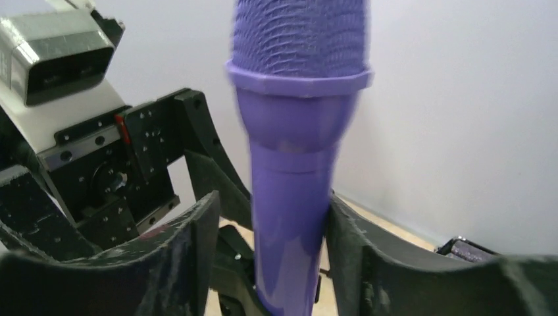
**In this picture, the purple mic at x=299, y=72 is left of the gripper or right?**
Right

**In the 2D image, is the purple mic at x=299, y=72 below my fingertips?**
No

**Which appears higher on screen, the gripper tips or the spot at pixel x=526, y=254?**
The gripper tips

